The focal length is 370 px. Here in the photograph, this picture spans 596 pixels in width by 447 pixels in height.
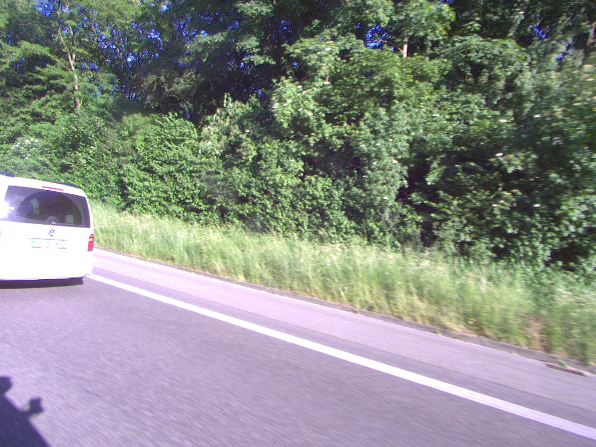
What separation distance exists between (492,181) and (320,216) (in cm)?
646

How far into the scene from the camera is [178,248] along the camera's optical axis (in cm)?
1156

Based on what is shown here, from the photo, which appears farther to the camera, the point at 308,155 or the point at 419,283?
the point at 308,155

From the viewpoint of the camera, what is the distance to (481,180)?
10.3 metres

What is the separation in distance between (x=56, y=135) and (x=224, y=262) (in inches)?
793

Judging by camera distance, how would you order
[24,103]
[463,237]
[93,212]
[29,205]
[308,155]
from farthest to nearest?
1. [24,103]
2. [308,155]
3. [463,237]
4. [93,212]
5. [29,205]

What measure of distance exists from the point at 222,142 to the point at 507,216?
11.2 metres

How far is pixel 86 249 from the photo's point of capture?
18.3ft

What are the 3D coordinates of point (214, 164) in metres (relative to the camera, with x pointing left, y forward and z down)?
(3.53, 15.58, -2.39)

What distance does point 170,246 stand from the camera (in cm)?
1190

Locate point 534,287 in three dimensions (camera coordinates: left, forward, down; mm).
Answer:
(-5442, 8417, 1405)

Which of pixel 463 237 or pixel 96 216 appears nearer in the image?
pixel 96 216

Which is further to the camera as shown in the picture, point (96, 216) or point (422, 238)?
point (422, 238)

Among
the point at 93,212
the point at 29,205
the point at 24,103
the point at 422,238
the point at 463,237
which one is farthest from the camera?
the point at 24,103

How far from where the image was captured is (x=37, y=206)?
16.4 feet

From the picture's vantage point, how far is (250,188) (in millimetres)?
14441

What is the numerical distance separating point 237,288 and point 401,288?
3906 millimetres

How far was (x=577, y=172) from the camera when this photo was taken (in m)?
9.11

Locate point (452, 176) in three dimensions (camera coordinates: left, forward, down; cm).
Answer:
(-460, 1101, -136)

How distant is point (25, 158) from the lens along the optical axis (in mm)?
26212

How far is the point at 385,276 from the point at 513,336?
282 cm

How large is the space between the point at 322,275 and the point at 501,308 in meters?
3.81

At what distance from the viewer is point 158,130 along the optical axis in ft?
58.6
